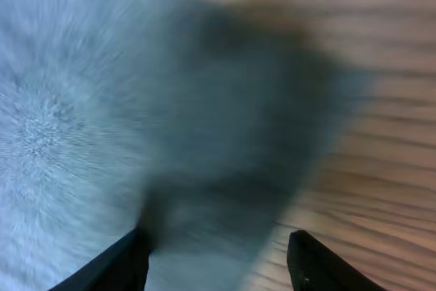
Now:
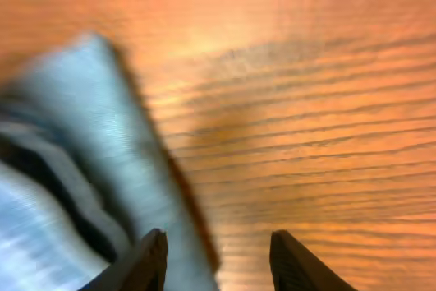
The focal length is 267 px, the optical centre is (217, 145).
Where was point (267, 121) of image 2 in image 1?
out of view
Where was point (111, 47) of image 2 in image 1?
out of view
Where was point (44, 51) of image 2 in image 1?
out of view
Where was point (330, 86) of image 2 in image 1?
out of view
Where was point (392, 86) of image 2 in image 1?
out of view
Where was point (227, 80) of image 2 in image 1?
out of view
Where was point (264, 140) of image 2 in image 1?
out of view
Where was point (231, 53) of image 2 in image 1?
out of view
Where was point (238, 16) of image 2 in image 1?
out of view
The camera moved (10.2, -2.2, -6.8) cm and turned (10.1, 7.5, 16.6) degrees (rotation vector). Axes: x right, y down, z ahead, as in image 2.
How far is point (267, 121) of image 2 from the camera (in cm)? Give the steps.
Match in image 1: out of view, so can't triangulate
Estimated depth ≈ 17.2 cm
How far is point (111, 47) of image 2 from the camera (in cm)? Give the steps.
Match in image 1: out of view, so can't triangulate
Estimated depth ≈ 16.6 cm
